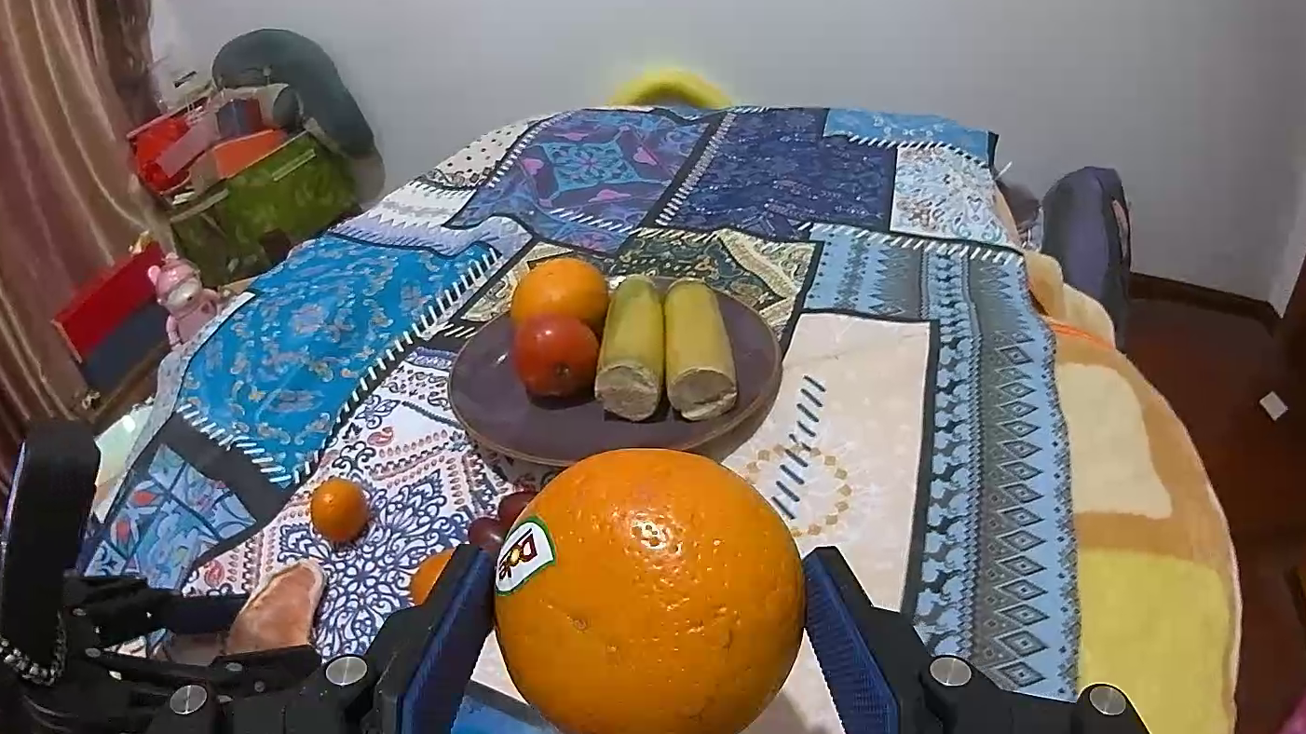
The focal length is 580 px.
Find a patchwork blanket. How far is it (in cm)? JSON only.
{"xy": [957, 427], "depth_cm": 27.7}
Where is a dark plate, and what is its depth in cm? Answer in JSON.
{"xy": [501, 418], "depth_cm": 31.2}
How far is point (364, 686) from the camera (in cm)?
7.0
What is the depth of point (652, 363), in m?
0.294
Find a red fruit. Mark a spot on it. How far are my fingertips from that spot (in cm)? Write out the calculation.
Where the fingertips would meet: pixel (647, 575), depth ≈ 12.9 cm
Red fruit: pixel (553, 351), depth ≈ 30.5 cm
Ahead = object depth - fingertip depth = 30.5 - 12.9 = 17.6 cm
Right of the fingertips ≈ -4.9 cm
Down from the fingertips ≈ -7.1 cm
Distance = sqrt(ahead^2 + right^2 + down^2) = sqrt(17.6^2 + (-4.9)^2 + (-7.1)^2) = 19.6 cm
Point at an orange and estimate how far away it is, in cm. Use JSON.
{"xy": [646, 582], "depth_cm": 9.6}
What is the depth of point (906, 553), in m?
0.234
